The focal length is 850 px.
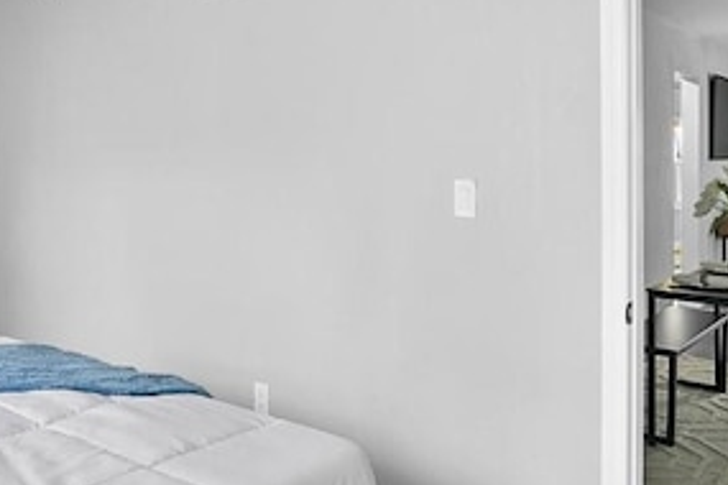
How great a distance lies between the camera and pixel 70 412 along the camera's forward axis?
223 centimetres

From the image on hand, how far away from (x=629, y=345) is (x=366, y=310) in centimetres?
91

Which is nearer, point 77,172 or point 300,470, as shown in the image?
point 300,470

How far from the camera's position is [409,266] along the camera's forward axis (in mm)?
2955

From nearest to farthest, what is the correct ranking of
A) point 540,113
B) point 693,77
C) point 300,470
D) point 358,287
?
point 300,470
point 540,113
point 358,287
point 693,77

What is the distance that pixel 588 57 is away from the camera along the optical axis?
2492 millimetres

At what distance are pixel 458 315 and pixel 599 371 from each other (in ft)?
1.52

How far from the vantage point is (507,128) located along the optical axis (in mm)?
2675

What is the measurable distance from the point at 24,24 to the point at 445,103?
271 centimetres

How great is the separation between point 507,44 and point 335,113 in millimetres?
711

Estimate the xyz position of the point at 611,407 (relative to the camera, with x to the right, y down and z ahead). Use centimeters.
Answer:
(67, 44, 257)

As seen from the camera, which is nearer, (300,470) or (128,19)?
(300,470)

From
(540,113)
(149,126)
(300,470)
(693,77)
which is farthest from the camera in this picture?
(693,77)

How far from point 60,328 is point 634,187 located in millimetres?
2999

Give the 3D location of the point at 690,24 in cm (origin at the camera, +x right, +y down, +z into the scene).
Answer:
(241, -165, 657)

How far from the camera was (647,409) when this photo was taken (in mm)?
4466

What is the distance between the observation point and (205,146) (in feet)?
11.6

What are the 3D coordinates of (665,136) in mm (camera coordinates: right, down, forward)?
(2166, -800, 6519)

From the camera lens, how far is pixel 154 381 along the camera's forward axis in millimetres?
2519

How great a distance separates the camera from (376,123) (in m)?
2.97

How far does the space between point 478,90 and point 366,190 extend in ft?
1.83

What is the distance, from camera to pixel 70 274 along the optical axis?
4226 millimetres

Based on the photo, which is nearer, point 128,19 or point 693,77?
point 128,19
